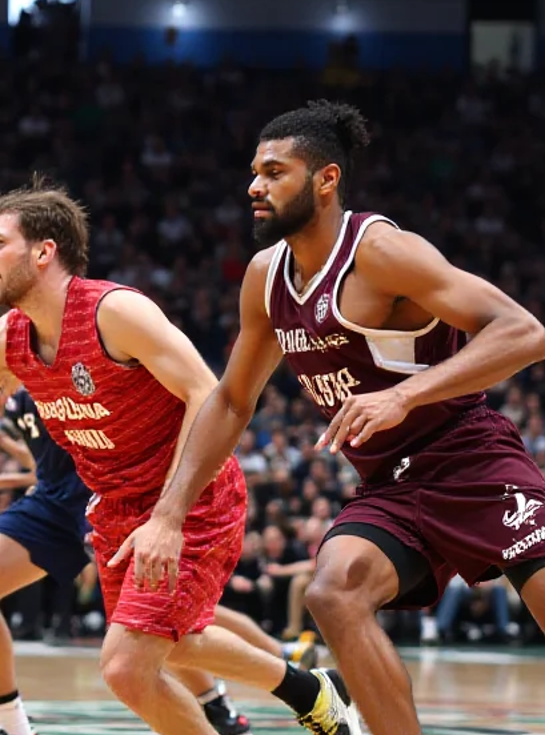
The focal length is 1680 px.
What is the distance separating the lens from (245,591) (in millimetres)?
14481

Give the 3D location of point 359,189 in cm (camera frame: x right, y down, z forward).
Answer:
(116, -239, 2266)

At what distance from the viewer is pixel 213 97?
77.8 ft

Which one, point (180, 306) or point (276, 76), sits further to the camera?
point (276, 76)

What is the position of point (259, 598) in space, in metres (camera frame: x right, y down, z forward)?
(-0.12, 2.01, 14.58)

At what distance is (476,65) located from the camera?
2697 centimetres

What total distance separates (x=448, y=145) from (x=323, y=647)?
449 inches

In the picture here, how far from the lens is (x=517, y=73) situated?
82.7 ft

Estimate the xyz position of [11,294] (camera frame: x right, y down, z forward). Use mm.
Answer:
(-825, -230, 5295)

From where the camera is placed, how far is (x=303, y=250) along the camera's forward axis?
4.72m

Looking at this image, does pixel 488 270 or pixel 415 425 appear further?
pixel 488 270

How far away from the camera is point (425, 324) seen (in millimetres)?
4594

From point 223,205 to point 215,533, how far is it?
16.8 m

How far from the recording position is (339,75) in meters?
24.6

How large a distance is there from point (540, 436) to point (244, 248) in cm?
588

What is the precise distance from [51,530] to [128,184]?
15.3 metres

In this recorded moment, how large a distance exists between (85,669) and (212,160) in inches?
477

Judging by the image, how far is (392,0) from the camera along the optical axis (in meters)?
26.9

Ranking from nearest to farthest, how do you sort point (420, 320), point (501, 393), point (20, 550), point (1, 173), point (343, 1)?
point (420, 320), point (20, 550), point (501, 393), point (1, 173), point (343, 1)

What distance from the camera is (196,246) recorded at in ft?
68.7

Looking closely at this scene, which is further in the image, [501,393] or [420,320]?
[501,393]

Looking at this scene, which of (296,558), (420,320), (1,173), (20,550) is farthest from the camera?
(1,173)

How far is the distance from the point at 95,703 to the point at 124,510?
4.05 meters
